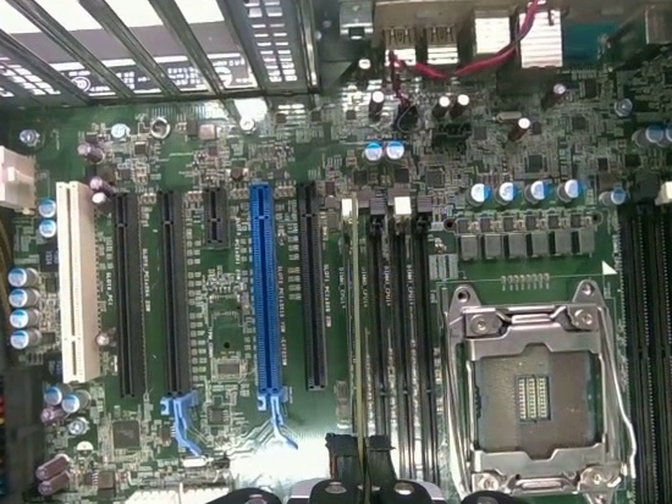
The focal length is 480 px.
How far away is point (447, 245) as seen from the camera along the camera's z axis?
21.7 cm

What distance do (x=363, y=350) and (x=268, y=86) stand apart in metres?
0.124

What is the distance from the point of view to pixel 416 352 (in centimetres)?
21.2

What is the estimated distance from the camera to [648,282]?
0.213m

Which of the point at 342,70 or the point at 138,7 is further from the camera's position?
the point at 342,70

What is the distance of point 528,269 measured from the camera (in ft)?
0.707

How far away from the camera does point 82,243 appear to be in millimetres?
206

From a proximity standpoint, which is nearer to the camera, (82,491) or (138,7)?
(138,7)

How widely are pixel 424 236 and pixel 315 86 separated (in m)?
0.082

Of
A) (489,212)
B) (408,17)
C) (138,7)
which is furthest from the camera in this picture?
(489,212)

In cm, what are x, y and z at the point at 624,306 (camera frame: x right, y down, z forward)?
(13.1, 2.5, 21.5)

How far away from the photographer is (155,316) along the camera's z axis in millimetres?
215

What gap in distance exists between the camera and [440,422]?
21.0cm

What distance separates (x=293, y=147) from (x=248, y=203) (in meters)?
0.033

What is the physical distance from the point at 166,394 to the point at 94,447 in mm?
45

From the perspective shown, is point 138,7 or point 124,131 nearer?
point 138,7

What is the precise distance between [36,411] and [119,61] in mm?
150

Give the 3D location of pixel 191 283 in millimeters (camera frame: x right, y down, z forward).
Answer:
(-65, 14, 216)

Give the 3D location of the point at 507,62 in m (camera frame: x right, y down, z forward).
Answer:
(0.072, -0.079, 0.204)

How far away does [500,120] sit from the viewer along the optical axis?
0.220 m

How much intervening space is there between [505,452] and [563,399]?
0.035m

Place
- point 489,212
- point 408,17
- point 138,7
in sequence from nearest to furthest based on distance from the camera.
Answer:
point 138,7
point 408,17
point 489,212

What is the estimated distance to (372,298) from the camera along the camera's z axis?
0.214m
